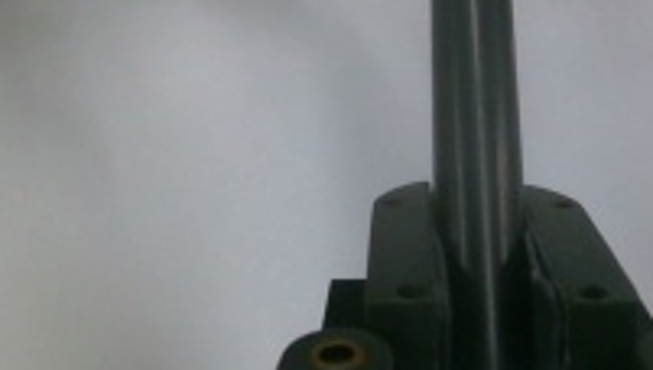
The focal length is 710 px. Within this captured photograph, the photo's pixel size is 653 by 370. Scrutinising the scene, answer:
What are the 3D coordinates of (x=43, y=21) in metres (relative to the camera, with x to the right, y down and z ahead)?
(-0.109, -0.064, 0.291)

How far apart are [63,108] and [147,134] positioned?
0.038m

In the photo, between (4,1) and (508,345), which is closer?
(508,345)

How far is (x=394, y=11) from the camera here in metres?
0.249

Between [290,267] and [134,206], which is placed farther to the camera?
[134,206]

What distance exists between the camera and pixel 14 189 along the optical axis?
0.230m

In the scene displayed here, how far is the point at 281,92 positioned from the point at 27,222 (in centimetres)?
8.5

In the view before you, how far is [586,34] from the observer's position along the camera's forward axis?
0.726 feet

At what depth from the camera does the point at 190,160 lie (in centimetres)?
22.2

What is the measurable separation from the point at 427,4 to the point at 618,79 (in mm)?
75

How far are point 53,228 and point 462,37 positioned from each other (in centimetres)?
16.5

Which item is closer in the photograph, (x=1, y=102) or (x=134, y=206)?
(x=134, y=206)

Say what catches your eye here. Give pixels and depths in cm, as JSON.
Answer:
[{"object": "makeup brush", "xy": [475, 121], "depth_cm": 8.2}]

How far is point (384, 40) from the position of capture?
0.789 ft

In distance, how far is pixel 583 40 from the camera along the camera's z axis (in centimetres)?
22.0

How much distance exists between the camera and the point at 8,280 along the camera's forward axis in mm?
206

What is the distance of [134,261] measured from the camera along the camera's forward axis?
0.200 m

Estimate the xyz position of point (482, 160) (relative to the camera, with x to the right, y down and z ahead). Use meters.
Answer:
(0.018, -0.003, 0.081)
